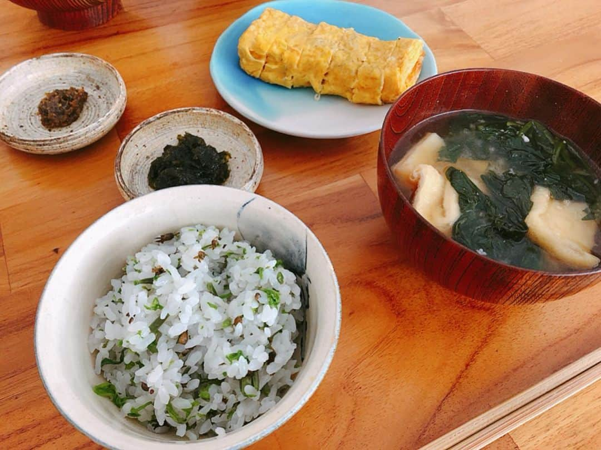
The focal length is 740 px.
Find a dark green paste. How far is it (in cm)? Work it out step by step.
Pixel: (189, 164)
Opposite edges: (148, 171), (231, 157)
Size in the image = √((231 − 148)² + (171 − 157)²) = 84 px
Actual size ≈ 4.2 cm
Distance = focal length × actual size ÷ size in the image = 740 × 4.2 ÷ 84 = 37.0 cm
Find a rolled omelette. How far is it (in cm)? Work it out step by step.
Pixel: (328, 58)
Opposite edges: (238, 42), (418, 74)
Size in the image = √((418 − 238)² + (74 − 42)²) = 183 px
Actual size ≈ 10.3 cm
Distance = focal length × actual size ÷ size in the image = 740 × 10.3 ÷ 183 = 41.7 cm
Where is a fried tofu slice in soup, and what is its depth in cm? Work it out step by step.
Pixel: (435, 198)
Opposite edges: (419, 164), (450, 235)
Size in the image = √((450 − 419)² + (235 − 164)²) = 77 px
Actual size ≈ 3.4 cm
Distance = focal length × actual size ÷ size in the image = 740 × 3.4 ÷ 77 = 32.7 cm
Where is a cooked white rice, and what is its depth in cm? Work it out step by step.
Pixel: (197, 332)
Opposite edges: (114, 401), (280, 264)
Size in the image = √((280 − 114)² + (401 − 264)²) = 215 px
Actual size ≈ 8.4 cm
Distance = focal length × actual size ÷ size in the image = 740 × 8.4 ÷ 215 = 28.9 cm
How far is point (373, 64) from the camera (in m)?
0.408
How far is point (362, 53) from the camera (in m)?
0.414
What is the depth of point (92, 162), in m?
0.392
